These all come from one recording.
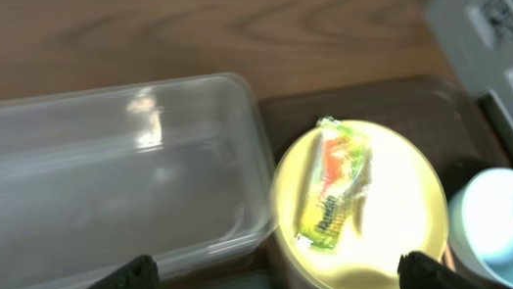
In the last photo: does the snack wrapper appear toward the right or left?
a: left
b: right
b
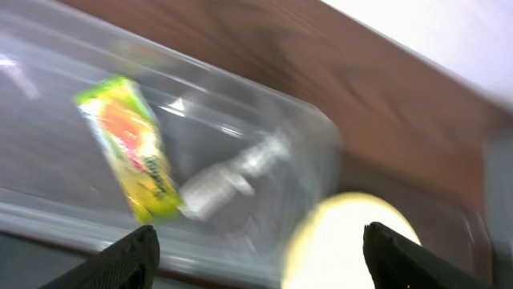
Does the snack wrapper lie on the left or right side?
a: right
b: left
b
